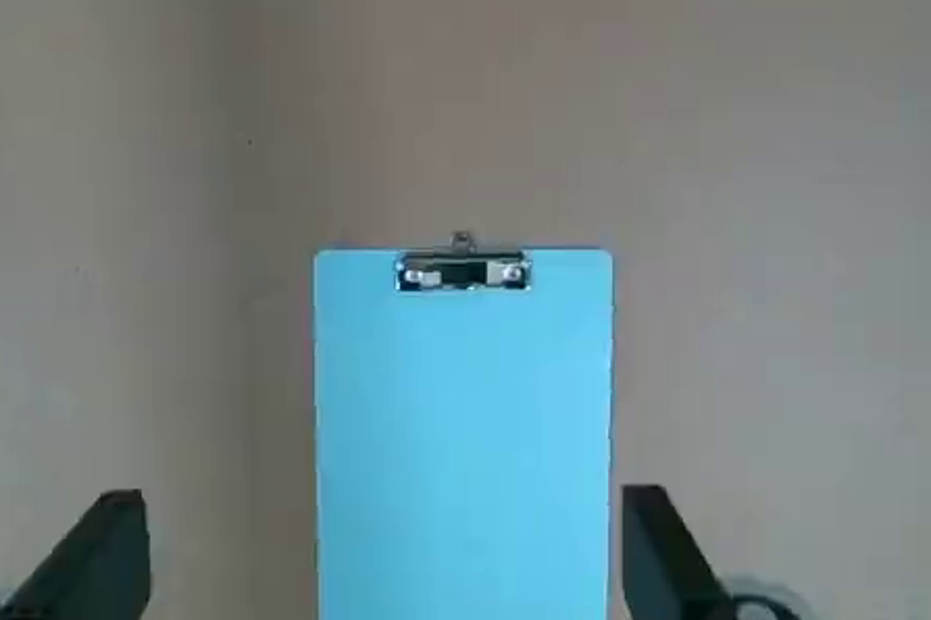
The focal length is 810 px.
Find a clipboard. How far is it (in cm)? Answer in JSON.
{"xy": [463, 356], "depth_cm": 60.4}
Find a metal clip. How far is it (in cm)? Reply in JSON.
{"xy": [463, 267], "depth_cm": 59.6}
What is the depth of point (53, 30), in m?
0.580
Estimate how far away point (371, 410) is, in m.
0.603
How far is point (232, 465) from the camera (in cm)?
60.2
